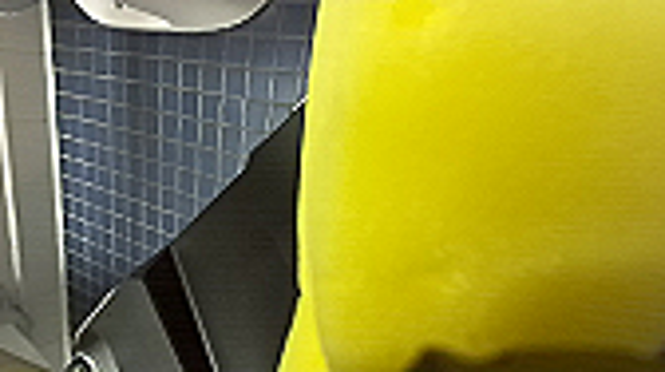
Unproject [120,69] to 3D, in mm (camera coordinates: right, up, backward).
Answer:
(-423, 251, -719)

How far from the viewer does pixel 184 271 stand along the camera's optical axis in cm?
41.1

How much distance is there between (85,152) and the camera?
0.828 m

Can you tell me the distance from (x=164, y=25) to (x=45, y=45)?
426 millimetres

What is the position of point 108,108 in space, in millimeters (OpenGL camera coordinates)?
(-473, 178, -760)

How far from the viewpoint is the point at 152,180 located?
73.9cm

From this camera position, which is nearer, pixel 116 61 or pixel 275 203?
pixel 275 203

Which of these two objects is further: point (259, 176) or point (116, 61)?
point (116, 61)

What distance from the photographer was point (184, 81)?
0.646 m

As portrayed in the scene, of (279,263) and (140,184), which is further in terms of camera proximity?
(140,184)

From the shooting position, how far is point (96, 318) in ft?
1.424

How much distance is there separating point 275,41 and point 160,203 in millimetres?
429

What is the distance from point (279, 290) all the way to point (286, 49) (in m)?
0.387

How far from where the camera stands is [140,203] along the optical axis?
77.2cm

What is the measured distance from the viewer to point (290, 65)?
1.791 feet

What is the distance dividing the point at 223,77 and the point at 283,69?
12.2cm

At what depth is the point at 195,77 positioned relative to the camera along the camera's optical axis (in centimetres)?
63.2
